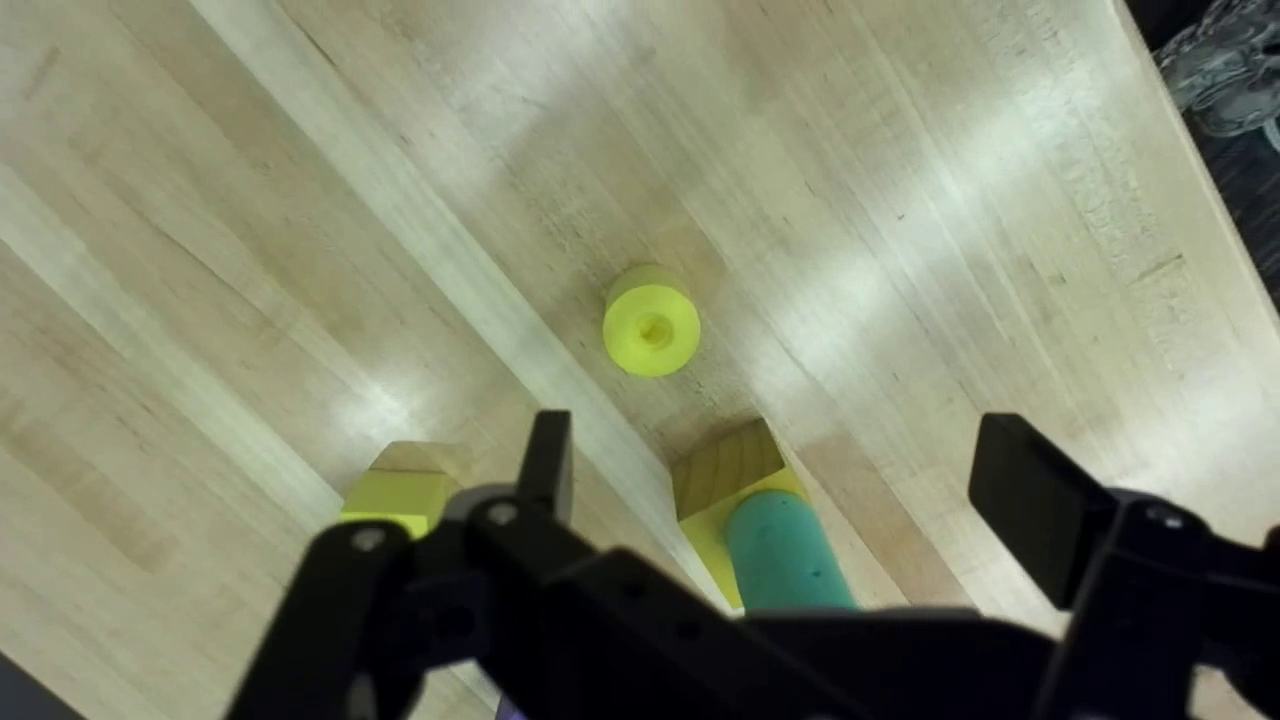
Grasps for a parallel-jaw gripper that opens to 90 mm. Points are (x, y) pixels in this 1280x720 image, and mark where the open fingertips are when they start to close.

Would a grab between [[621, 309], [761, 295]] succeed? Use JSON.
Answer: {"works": false, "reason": "finger_hits_object"}

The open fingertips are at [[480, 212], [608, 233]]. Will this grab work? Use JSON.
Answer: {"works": false, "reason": "misses"}

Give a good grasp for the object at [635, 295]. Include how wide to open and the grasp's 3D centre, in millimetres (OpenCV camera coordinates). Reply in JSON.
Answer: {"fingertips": [[579, 316], [717, 302]], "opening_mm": 59, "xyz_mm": [3, -21, 310]}

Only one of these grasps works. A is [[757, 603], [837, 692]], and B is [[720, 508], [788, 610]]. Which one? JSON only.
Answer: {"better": "B", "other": "misses"}

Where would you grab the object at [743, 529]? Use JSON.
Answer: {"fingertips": [[723, 601], [829, 511]]}

